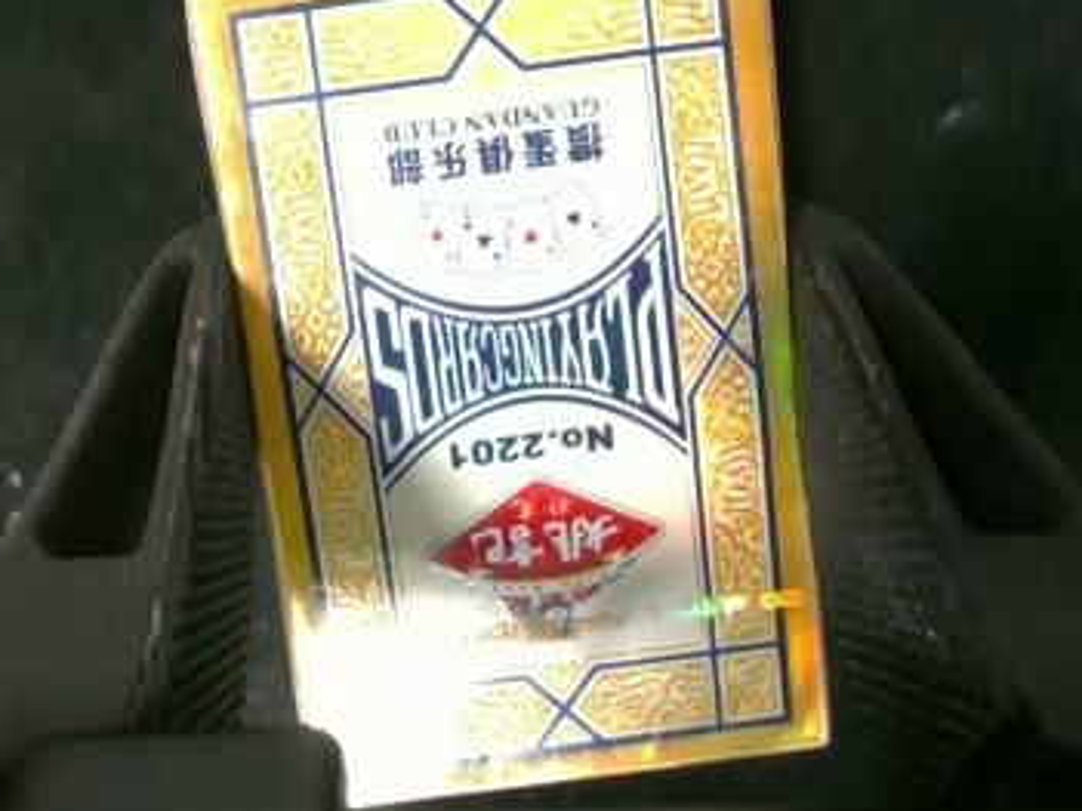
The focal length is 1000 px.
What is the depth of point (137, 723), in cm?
7.1
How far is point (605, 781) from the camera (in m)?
0.14
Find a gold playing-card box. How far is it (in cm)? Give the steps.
Pixel: (494, 118)
Opposite edges: (256, 396), (787, 323)
Span in pixels = sqrt((787 - 256)^2 + (396 - 323)^2) = 536 px
Real span ≈ 6.2 cm
Distance from the camera = focal length * real span / span in pixels = 1000 * 6.2 / 536 = 11.6 cm
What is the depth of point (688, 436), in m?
0.12
